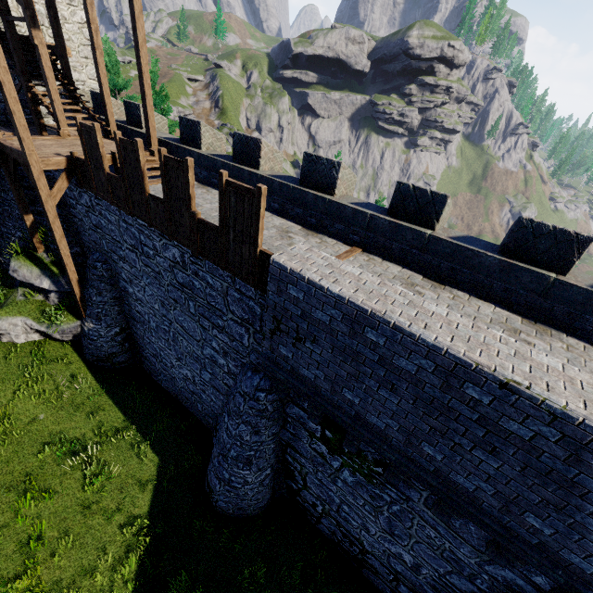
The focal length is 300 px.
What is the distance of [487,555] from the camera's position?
5.32 metres

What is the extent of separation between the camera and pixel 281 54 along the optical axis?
7794 cm

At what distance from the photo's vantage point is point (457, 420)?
14.0ft

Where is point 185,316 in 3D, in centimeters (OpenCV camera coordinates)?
(-347, 62, 929)

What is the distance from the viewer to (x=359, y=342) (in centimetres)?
482

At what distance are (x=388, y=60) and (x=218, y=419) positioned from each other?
92.9 m

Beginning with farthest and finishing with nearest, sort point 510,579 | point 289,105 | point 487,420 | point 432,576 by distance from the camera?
1. point 289,105
2. point 432,576
3. point 510,579
4. point 487,420

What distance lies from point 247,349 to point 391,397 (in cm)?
415

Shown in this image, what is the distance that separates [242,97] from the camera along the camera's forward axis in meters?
71.6

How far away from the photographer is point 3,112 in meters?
14.5

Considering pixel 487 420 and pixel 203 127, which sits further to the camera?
pixel 203 127

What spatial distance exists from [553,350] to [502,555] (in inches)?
151

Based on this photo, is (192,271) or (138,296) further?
(138,296)

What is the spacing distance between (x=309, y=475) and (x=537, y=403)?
22.4ft

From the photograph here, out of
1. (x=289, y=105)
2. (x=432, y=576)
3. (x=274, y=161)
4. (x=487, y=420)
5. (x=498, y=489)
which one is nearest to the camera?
(x=487, y=420)

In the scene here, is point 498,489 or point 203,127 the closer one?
point 498,489

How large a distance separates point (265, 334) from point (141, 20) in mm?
10798

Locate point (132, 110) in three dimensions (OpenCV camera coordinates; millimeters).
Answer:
(-7123, -8091, 12914)

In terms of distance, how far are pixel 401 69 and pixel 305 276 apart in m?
91.2

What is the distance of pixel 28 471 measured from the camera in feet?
29.4

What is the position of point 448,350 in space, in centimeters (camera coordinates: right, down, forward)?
(203, 72, 395)

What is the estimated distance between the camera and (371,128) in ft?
259

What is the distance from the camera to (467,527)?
5.63 metres
